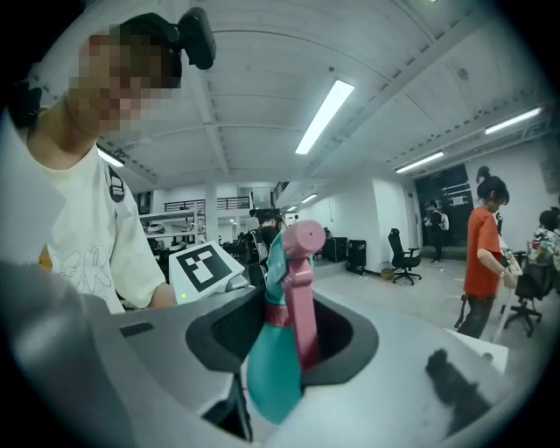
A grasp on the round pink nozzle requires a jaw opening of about 2.6 centimeters.
